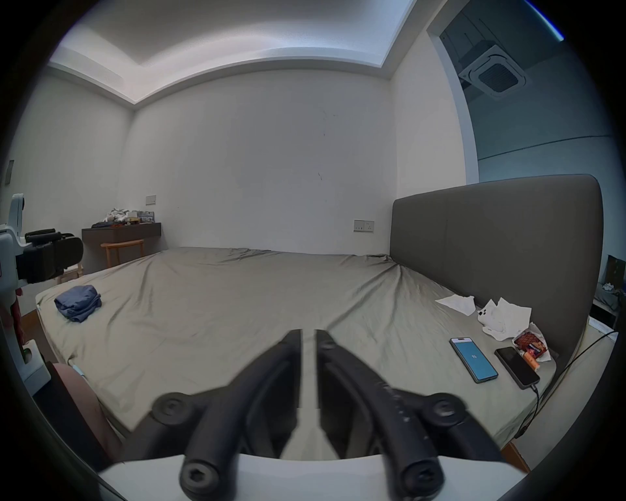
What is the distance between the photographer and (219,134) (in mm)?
1352

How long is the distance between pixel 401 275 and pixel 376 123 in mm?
1363

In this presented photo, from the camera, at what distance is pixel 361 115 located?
4.452 feet

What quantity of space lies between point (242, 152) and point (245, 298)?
1.34 m

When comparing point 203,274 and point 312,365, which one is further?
point 203,274

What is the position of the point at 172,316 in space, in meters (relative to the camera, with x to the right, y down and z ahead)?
(-0.414, 0.195, 0.423)

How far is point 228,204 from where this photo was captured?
1476 mm

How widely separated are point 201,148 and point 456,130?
1.99 m

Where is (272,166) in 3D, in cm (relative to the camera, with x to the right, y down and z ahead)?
(-33.8, -70.9, 143.0)

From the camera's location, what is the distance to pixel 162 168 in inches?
54.01

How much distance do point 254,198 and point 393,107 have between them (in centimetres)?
160.1

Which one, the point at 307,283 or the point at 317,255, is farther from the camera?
the point at 317,255

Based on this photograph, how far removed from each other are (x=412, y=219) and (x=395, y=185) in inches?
19.40

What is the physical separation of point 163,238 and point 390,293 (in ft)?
6.75

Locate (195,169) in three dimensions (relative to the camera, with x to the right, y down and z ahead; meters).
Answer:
(-1.100, -0.763, 1.400)

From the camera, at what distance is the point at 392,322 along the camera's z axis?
492mm

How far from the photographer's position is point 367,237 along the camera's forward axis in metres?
1.55

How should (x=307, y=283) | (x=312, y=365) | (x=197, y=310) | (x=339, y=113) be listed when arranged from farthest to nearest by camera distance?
1. (x=339, y=113)
2. (x=307, y=283)
3. (x=197, y=310)
4. (x=312, y=365)

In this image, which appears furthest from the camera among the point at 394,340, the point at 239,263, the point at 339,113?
the point at 339,113

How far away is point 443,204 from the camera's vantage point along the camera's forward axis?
0.81m

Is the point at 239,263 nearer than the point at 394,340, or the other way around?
the point at 394,340

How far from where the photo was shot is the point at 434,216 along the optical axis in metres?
0.89

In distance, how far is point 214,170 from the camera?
141.4 cm
